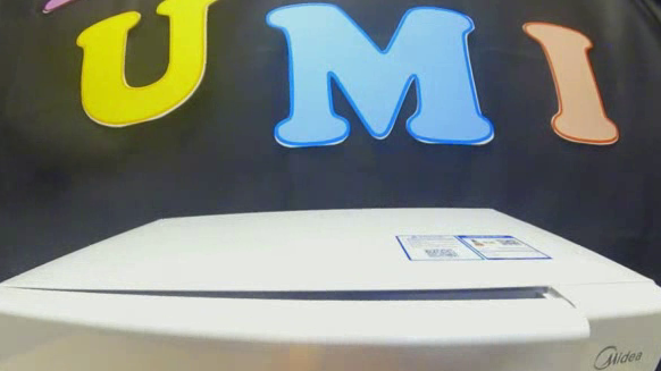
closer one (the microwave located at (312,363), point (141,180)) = microwave located at (312,363)
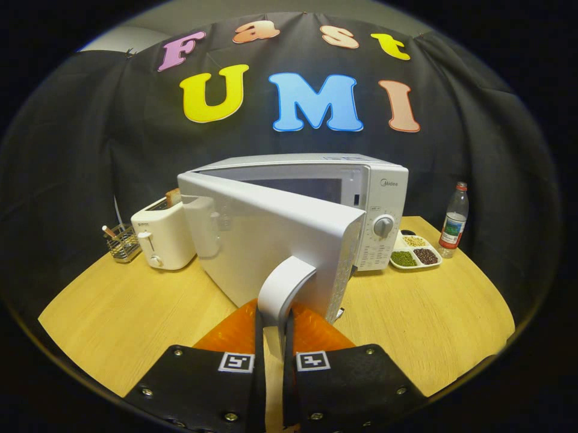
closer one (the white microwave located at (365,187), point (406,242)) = white microwave located at (365,187)
